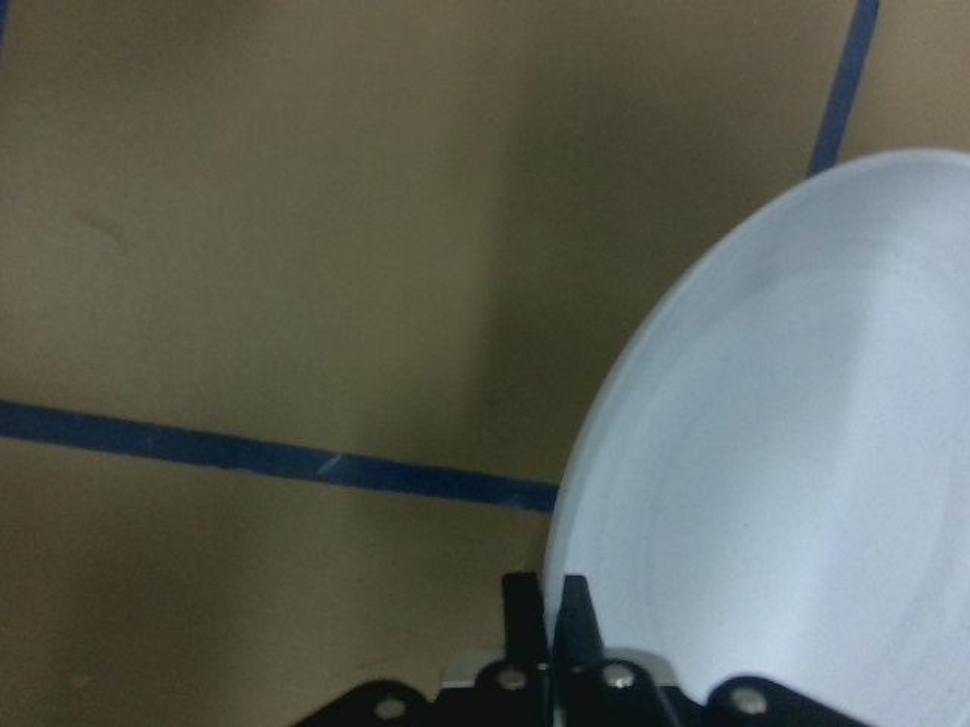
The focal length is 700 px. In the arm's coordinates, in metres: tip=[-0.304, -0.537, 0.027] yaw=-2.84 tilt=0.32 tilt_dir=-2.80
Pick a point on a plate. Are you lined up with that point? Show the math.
Plate: at (763, 515)
Spot straight below the gripper: (483, 549)
Error right in the image ≈ 0.076 m
Error up in the image ≈ 0.009 m
Image right, in the arm's axes = (cos(yaw), sin(yaw)) = (cos(-2.84), sin(-2.84)) = (-0.955, -0.297)
Image up, in the arm's axes = (-sin(yaw), cos(yaw)) = (0.297, -0.955)
Move = error right × image right + error up × image up = 0.076 × (-0.955, -0.297) + 0.009 × (0.297, -0.955) = (-0.070, -0.031) m
Goal = tip + move = (-0.304, -0.537) + (-0.070, -0.031) = (-0.374, -0.568) m
Distance to move = √((-0.070)² + (-0.031)²) = 0.077 m
Lined up (within 0.02 m)? 0.077 ≥ 0.02, so no
